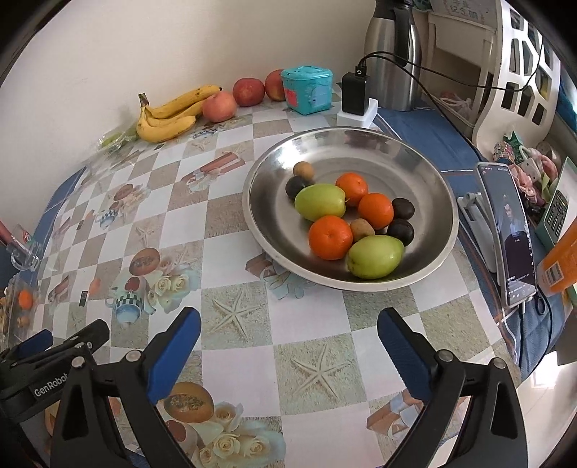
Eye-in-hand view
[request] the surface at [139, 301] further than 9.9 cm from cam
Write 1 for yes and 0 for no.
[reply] 1
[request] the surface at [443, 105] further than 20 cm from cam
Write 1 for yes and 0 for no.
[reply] 1
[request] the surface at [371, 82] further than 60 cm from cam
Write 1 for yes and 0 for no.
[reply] 0
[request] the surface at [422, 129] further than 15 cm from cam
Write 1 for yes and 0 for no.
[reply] 1
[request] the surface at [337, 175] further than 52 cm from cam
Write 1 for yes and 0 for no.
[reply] 0
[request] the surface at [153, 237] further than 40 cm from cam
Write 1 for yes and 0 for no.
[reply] 0
